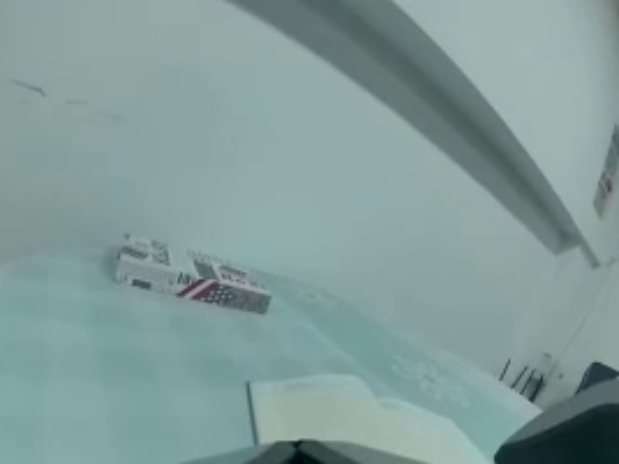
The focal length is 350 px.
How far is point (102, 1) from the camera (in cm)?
56.4
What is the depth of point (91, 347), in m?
0.308
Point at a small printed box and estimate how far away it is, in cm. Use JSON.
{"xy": [160, 266], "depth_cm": 51.3}
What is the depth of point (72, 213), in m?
0.690
